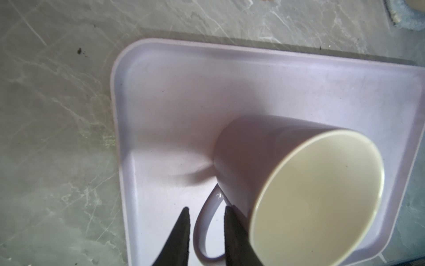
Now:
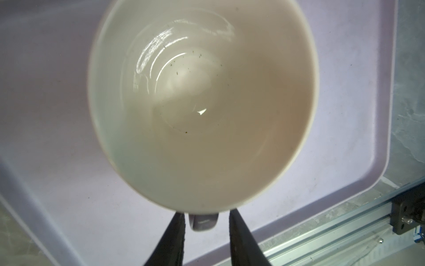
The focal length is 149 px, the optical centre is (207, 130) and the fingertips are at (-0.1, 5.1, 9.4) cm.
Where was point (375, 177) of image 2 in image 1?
[376, 250]
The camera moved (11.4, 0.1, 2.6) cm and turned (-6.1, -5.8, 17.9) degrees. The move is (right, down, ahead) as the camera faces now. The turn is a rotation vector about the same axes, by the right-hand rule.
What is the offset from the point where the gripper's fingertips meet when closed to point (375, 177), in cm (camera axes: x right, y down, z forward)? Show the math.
In image 1: (376, 250)
Lens distortion: small
Without the rotation = (376, 250) rotated by (6.1, 5.8, -17.9) degrees = (433, 178)
Disparity in x = 433 - 375 = 58 px
Pixels from centre = 433 - 207 = 226 px
Depth = (focal length × move right - pixels from centre × move ahead) / disparity = (149 × 11.4 - 226 × 2.6) / 58 = (1698.6 - 587.6) / 58 = 1111 / 58 = 19.2 cm
Right of the camera ≈ 21.7 cm
Down from the camera ≈ 5.6 cm
Offset = (right, down, depth) - fingertips = (21.7, 5.6, 19.2) - (-0.1, 5.1, 9.4) = (21.8, 0.5, 9.8) cm
Between the fingers? no
